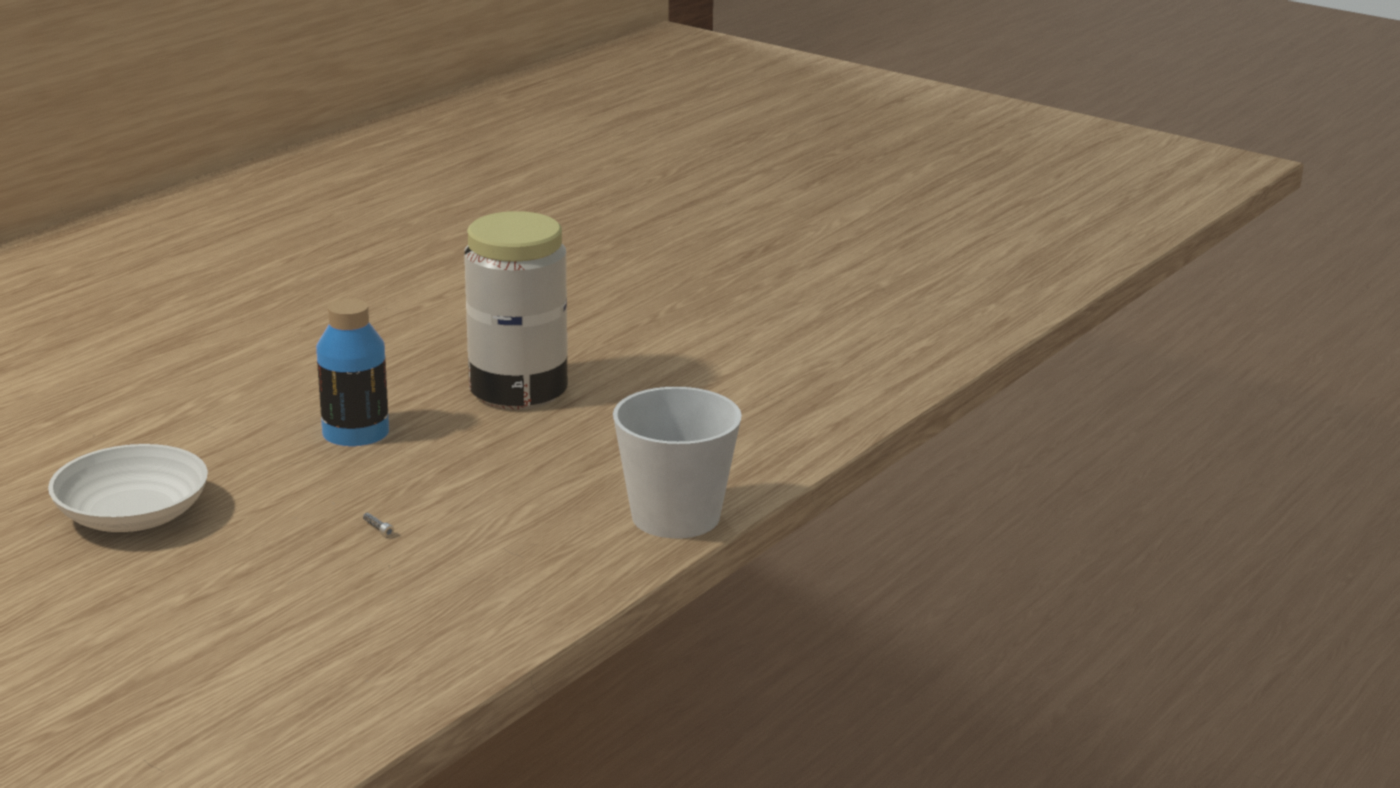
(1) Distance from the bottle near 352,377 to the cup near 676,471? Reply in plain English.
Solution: Roughly 0.9 ft.
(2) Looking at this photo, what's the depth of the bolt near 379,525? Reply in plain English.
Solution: That's 4.8 ft.
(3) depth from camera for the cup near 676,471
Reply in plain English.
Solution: It's about 4.7 ft away.
